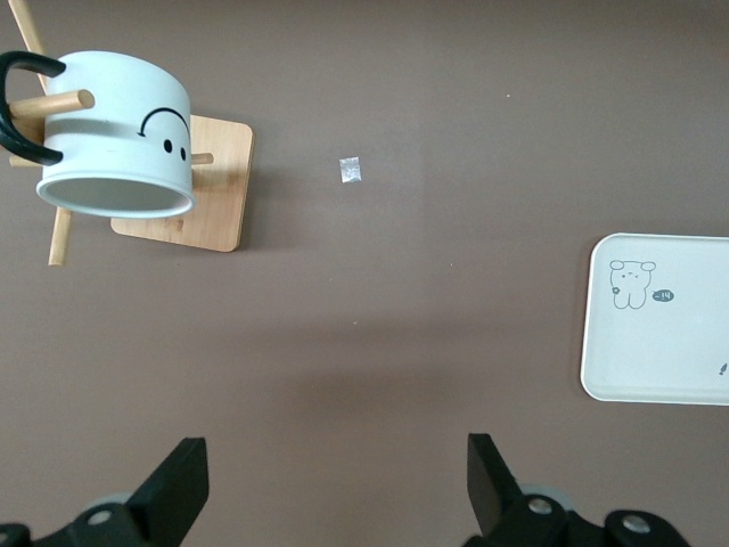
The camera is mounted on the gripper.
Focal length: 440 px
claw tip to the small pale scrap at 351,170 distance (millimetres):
441
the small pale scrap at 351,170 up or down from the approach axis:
up
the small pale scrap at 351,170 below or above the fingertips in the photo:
above
